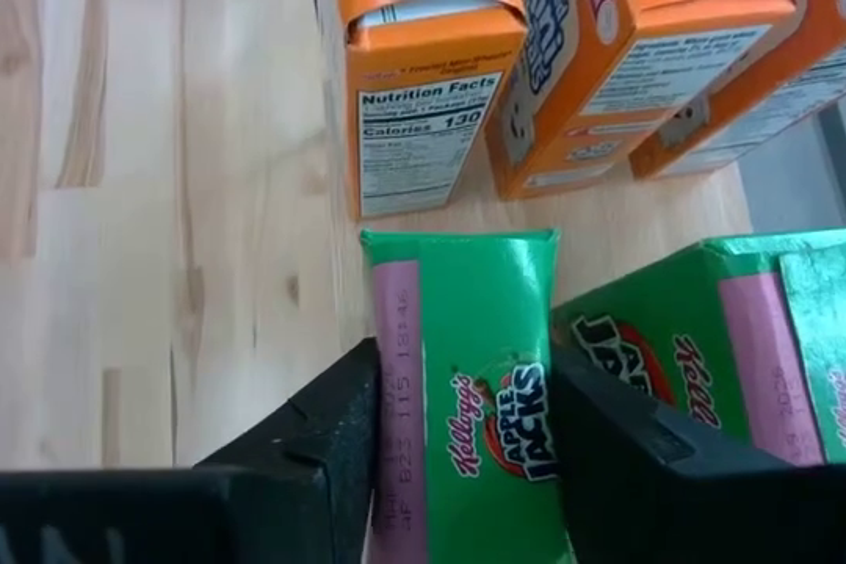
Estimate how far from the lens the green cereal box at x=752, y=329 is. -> 98 mm
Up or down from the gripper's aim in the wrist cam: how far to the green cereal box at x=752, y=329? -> up by 12 mm
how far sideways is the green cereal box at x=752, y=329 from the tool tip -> right by 54 mm
